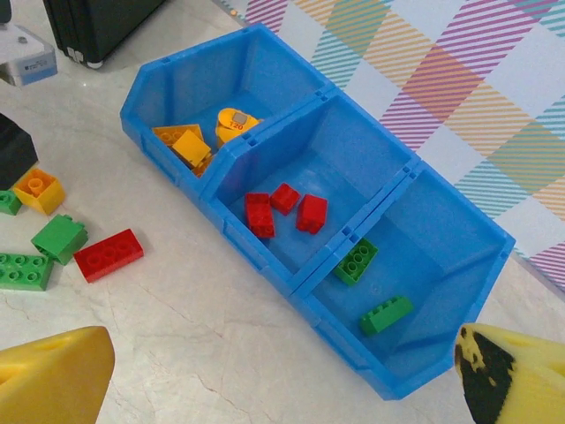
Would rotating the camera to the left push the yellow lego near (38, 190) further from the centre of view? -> no
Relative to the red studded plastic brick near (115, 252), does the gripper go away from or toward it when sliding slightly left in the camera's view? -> toward
